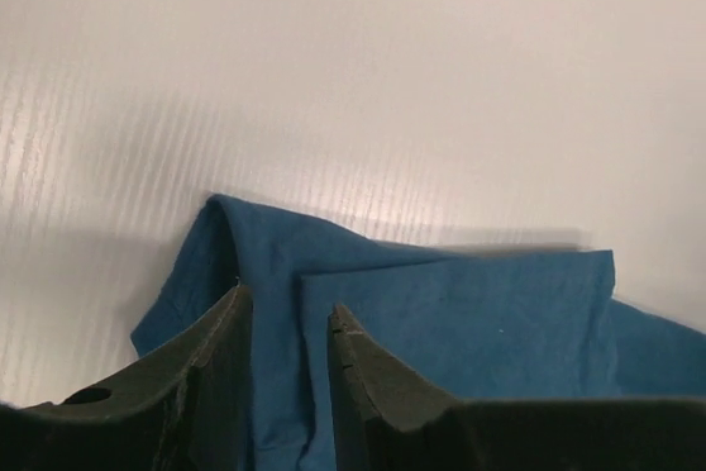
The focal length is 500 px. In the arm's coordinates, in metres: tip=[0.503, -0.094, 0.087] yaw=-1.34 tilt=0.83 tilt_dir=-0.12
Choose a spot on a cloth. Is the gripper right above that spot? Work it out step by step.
Cloth: pixel (530, 326)
Going straight down, the gripper lands at: (249, 289)
Error right in the image ≈ 0.147 m
Error up in the image ≈ -0.030 m
Image right, in the arm's axes = (cos(yaw), sin(yaw)) = (cos(-1.34), sin(-1.34)) = (0.229, -0.973)
Image up, in the arm's axes = (-sin(yaw), cos(yaw)) = (0.973, 0.229)
Move = error right · image right + error up · image up = 0.147 · (0.229, -0.973) + (-0.030) · (0.973, 0.229) = (0.004, -0.150) m
Goal = tip + move = (0.503, -0.094) + (0.004, -0.150) = (0.507, -0.244) m
Distance to move = √(0.004² + (-0.150)²) = 0.150 m
Lined up (within 0.02 m)? 0.150 ≥ 0.02, so no
